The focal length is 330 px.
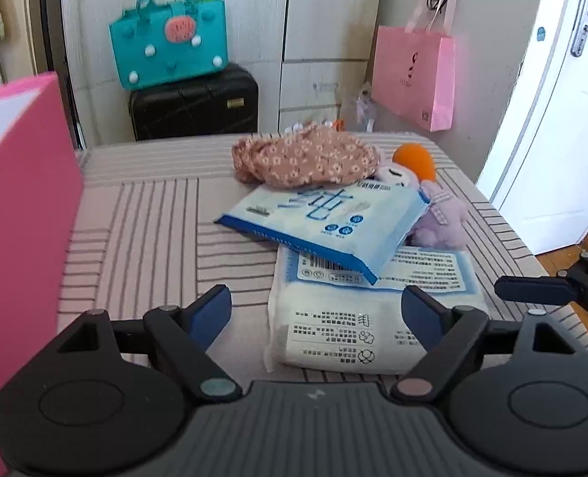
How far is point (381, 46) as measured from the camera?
87.2cm

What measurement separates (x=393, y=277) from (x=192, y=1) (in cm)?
79.7

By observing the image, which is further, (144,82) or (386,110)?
(386,110)

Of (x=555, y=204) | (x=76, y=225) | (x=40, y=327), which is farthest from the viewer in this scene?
(x=555, y=204)

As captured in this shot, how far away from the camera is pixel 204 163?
0.301 meters

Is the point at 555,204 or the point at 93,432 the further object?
the point at 555,204

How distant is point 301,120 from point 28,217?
3.766 ft

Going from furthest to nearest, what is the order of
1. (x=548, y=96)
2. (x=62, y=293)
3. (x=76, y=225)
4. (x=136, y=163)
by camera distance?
(x=548, y=96) > (x=136, y=163) > (x=76, y=225) > (x=62, y=293)

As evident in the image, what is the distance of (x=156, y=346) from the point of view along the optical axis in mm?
82

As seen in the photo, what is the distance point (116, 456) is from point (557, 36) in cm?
88.6

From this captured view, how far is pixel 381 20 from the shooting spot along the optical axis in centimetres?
96.9

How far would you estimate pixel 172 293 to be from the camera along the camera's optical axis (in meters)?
0.201

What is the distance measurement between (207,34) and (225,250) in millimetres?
719

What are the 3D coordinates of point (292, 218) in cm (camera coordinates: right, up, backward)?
(-0.1, 1.3, -21.4)

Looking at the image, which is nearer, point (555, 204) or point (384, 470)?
point (384, 470)

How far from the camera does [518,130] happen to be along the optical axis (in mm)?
650

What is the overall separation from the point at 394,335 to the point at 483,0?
829mm

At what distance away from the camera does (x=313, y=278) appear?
19.2 centimetres

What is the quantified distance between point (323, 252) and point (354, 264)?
21 mm

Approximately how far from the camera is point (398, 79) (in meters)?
0.853

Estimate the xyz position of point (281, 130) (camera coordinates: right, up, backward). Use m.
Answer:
(-0.048, 0.402, -1.201)

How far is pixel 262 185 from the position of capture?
0.842ft

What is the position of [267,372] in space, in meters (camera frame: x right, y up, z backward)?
(-0.015, -0.073, -0.171)
